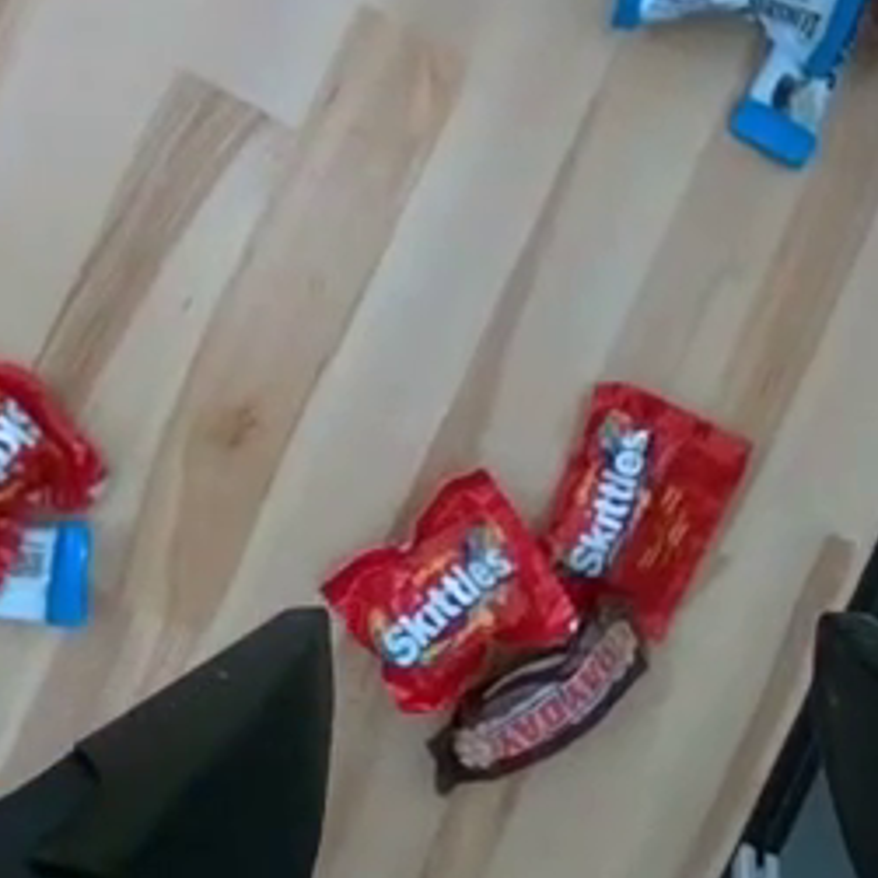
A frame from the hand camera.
the brown bar width estimate:
1.3 in
estimated depth of the brown bar:
15.5 in
object length the brown bar:
3.4 in
